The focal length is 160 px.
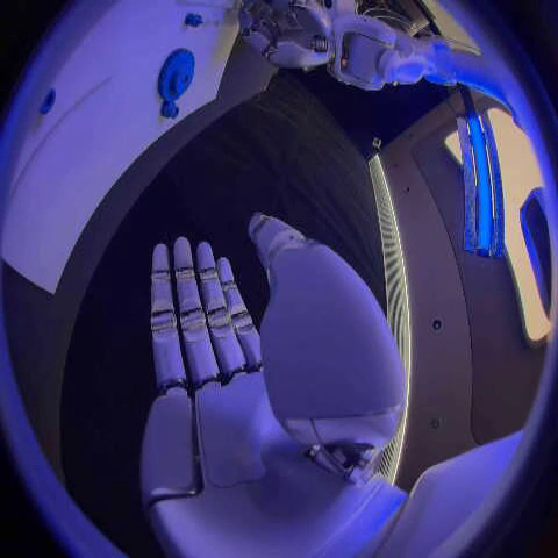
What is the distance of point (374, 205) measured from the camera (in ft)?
5.51

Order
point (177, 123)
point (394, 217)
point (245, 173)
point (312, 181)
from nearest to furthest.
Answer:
point (177, 123)
point (245, 173)
point (312, 181)
point (394, 217)

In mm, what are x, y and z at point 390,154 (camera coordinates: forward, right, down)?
(1742, 1791, -1550)

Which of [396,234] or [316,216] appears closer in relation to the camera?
[316,216]

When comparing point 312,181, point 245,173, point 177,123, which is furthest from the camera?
point 312,181

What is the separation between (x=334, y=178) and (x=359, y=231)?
450 millimetres

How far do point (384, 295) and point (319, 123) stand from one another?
1666 mm

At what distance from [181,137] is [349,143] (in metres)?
2.43

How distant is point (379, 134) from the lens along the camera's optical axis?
5.828ft

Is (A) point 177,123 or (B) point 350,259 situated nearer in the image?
(A) point 177,123

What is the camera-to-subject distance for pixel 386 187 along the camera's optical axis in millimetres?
1670

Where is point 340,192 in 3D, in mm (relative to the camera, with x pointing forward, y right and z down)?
(1234, 576, -609)

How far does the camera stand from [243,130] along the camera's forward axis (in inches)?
32.44

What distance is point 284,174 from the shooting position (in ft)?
3.00

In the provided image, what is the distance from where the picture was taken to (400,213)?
1413 millimetres

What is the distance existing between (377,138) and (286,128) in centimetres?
195.9

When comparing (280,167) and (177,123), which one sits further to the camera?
(280,167)

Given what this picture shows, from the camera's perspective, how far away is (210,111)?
276 millimetres

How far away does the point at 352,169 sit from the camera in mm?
1571

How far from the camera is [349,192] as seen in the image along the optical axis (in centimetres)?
134.1

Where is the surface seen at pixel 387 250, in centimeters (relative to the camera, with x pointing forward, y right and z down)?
(141.3, 121.1, -24.1)

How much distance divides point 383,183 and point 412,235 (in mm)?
876

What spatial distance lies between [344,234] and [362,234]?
306 mm
